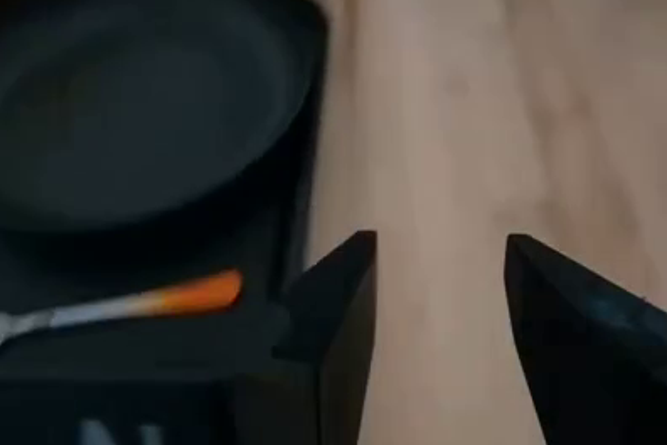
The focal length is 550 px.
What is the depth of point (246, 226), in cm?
32.6
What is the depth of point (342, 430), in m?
0.07
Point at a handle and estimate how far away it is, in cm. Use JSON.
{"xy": [204, 295], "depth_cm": 29.6}
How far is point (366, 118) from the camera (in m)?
0.39
